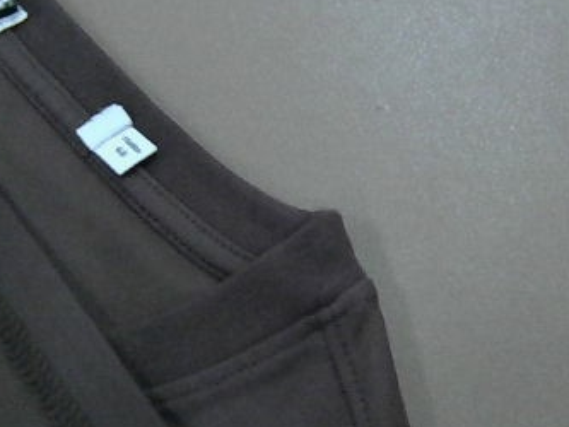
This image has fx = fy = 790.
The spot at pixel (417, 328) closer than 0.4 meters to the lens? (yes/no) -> Yes
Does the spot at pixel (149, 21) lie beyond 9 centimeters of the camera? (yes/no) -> Yes
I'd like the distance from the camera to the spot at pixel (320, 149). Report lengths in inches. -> 7.8 inches
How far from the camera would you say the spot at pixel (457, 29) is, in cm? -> 20.4 centimeters
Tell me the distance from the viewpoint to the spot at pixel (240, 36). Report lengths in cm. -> 21.2 centimeters
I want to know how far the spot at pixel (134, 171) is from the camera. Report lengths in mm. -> 201 millimeters
